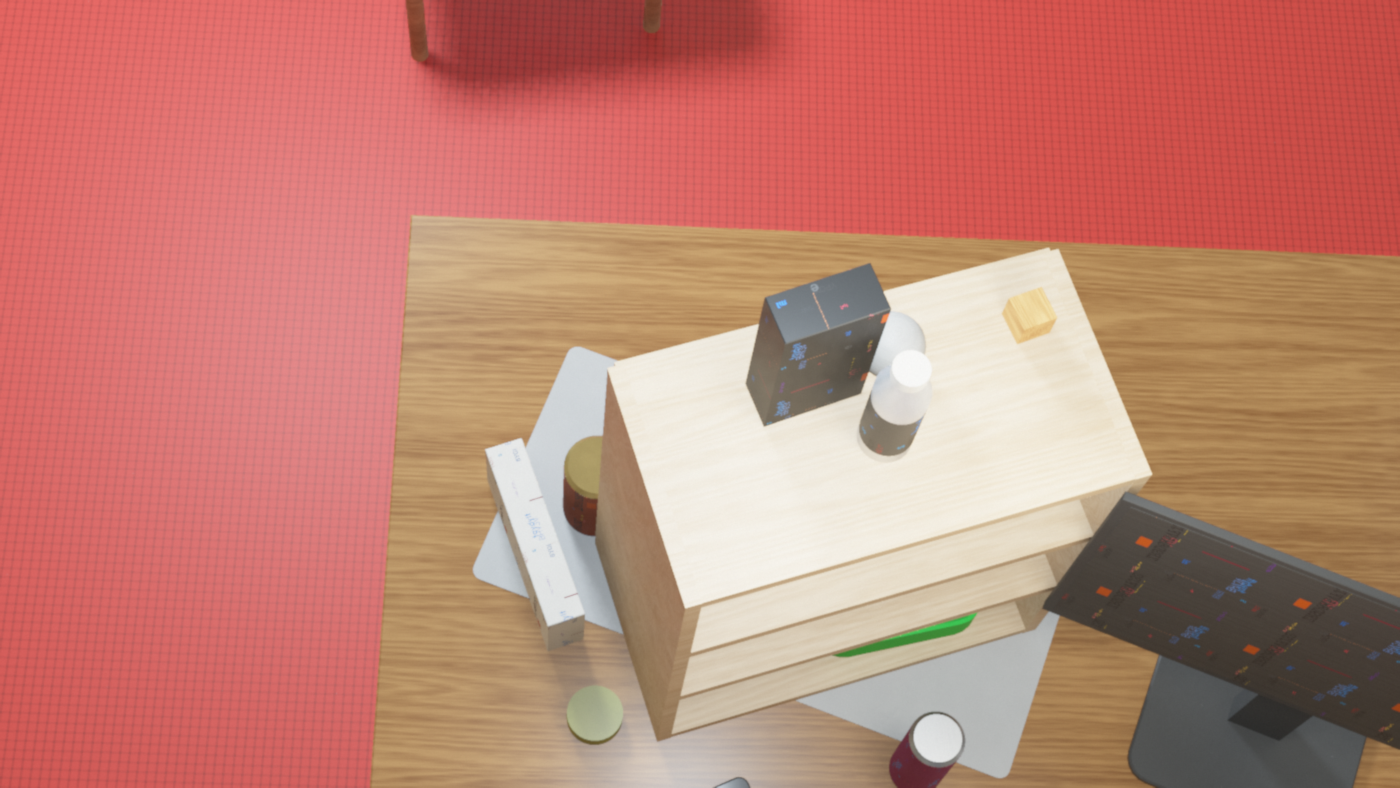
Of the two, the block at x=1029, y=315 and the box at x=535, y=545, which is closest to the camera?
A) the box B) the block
B
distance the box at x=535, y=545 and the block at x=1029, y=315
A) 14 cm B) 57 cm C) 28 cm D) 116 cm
B
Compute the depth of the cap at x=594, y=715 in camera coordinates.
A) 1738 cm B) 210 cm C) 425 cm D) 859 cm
B
